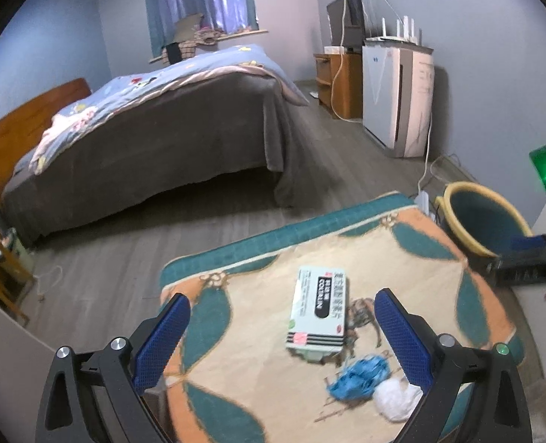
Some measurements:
- Looking at this photo, what's the depth of the blue scrap at <359, 379> (m)? Just the number.
= 0.20
- How far is it from the white box at <318, 312> over to the rug at <245, 357> (m)? Just the number.
= 0.12
- Could you estimate how far the spot at pixel <135, 190> is from the camera (m)? Just the number.
= 0.83
- Depth check: which is nearer the camera, the rug at <245, 357> or the spot at pixel <167, 271>?
= rug at <245, 357>
